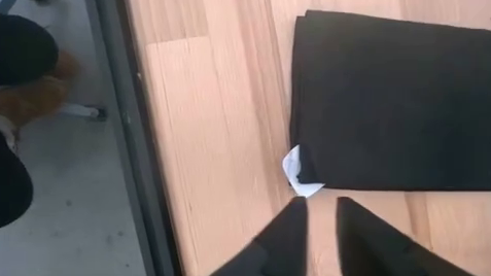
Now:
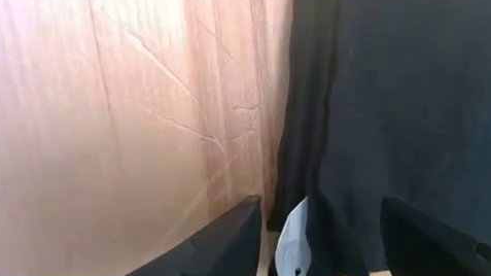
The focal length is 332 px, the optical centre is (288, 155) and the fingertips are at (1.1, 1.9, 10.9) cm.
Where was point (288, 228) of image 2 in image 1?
[291, 154]
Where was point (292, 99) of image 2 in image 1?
[293, 97]
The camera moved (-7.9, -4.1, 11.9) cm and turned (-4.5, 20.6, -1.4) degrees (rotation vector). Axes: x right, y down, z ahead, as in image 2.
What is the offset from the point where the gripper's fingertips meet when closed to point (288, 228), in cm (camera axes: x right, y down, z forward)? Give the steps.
Same point in image 1: (291, 154)
Lens distortion: small
With the camera's turn undone = (291, 154) rotated by (4.5, -20.6, 1.4) degrees = (167, 125)
Parallax in x = 167 − 288 = -121 px
Pixels from centre = 167 − 288 = -121 px
Depth = (focal length × move right − pixels from centre × move ahead) ÷ parallax = (332 × (-7.9) − (-121) × 11.9) ÷ (-121) = (-2622.8 − (-1439.9)) ÷ (-121) = -1182.9 ÷ (-121) = 9.8 cm
Right of the camera = (x − centre x) × depth ÷ focal length = (288 − 288) × 9.8 ÷ 332 = 0.0 cm
Down from the camera = (y − centre y) × depth ÷ focal length = (228 − 155) × 9.8 ÷ 332 = 2.2 cm
Offset = (right, down, depth) − fingertips = (0.0, 2.2, 9.8) − (1.1, 1.9, 10.9) = (-1.1, 0.3, -1.1) cm
Would closing now pinch that exact spot? yes
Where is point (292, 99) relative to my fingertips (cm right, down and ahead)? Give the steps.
Same point in image 1: (293, 97)
Lens distortion: small
With the camera's turn undone = (293, 97) rotated by (4.5, -20.6, 1.4) degrees = (170, 64)
Parallax in x = 170 − 292 = -122 px
Pixels from centre = 170 − 288 = -118 px
Depth = (focal length × move right − pixels from centre × move ahead) ÷ parallax = (332 × (-7.9) − (-118) × 11.9) ÷ (-122) = (-2622.8 − (-1404.2)) ÷ (-122) = -1218.6 ÷ (-122) = 10.0 cm
Right of the camera = (x − centre x) × depth ÷ focal length = (292 − 288) × 10.0 ÷ 332 = 0.1 cm
Down from the camera = (y − centre y) × depth ÷ focal length = (99 − 155) × 10.0 ÷ 332 = -1.7 cm
Offset = (right, down, depth) − fingertips = (0.1, -1.7, 10.0) − (1.1, 1.9, 10.9) = (-1.0, -3.6, -0.9) cm
Would closing now pinch that exact spot? no
